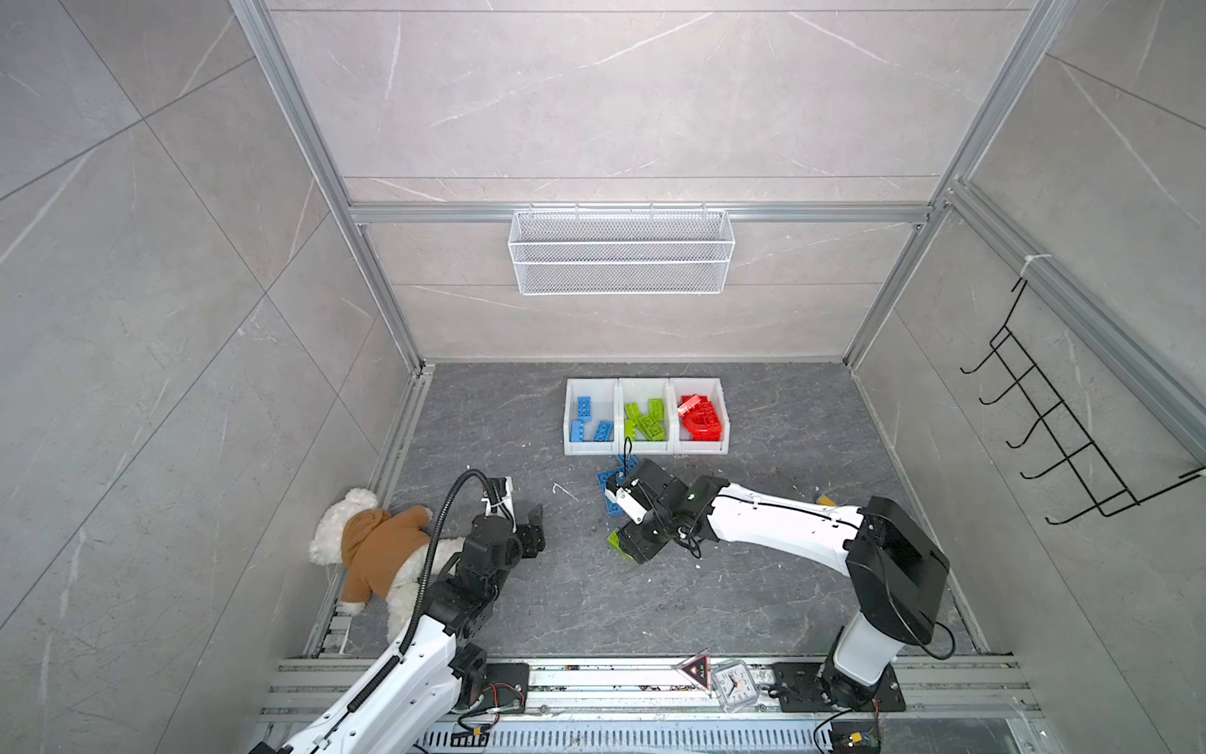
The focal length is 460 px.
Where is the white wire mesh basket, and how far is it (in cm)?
(691, 258), 90.0 cm
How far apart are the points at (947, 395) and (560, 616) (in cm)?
88.8
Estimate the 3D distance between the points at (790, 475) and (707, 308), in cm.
44.7
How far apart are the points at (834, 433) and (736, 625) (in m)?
0.527
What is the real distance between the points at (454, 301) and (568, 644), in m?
0.804
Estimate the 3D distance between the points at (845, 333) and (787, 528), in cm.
86.2
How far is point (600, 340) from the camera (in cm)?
122.4
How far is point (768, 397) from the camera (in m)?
1.159
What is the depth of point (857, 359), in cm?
124.8
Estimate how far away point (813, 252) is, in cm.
102.9
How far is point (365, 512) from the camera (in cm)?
87.0
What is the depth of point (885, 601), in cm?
45.5
